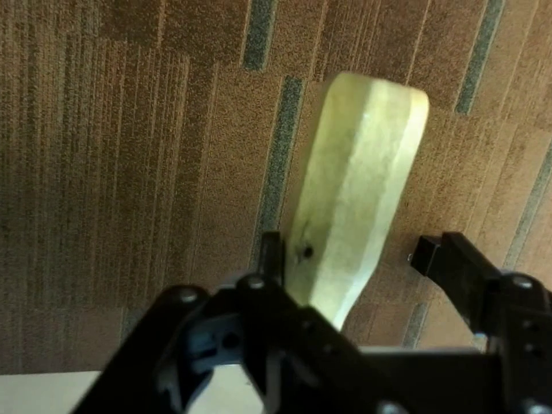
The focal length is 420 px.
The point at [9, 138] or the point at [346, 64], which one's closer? the point at [9, 138]
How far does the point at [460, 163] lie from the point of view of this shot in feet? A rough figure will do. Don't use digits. four feet
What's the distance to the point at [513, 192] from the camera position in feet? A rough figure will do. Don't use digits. four feet
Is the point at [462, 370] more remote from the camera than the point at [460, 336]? nope
